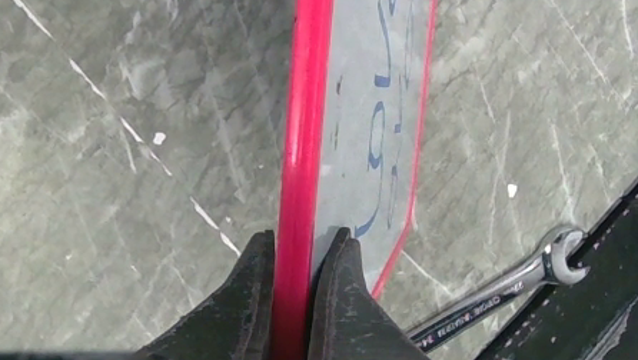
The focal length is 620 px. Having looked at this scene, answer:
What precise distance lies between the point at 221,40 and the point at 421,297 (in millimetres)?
210

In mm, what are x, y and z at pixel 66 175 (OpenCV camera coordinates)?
(-133, -3, 328)

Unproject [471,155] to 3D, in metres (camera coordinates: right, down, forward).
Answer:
(0.104, -0.017, 0.421)

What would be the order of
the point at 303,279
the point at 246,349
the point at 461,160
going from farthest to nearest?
1. the point at 461,160
2. the point at 303,279
3. the point at 246,349

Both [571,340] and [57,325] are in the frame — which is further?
[571,340]

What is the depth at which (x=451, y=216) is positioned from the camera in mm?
418

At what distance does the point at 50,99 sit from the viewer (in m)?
0.322

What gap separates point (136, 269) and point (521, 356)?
27.9cm

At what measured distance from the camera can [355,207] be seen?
15.5 cm

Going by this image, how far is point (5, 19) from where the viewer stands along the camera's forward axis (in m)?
0.312

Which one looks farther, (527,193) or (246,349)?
(527,193)

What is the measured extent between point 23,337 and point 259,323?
28.1cm

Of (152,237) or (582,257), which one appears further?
(582,257)

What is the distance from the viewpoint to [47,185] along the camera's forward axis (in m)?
0.325

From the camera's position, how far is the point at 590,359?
18.37 inches

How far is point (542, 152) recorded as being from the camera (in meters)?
0.443

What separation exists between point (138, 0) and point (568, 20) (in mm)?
301

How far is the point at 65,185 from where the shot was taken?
328 millimetres

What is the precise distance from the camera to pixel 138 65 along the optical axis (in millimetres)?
337

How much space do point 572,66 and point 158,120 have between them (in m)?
0.299

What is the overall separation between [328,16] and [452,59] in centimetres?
32.1

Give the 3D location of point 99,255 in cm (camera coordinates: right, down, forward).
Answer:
(-11.9, 4.1, 33.7)

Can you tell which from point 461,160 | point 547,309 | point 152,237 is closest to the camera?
point 152,237
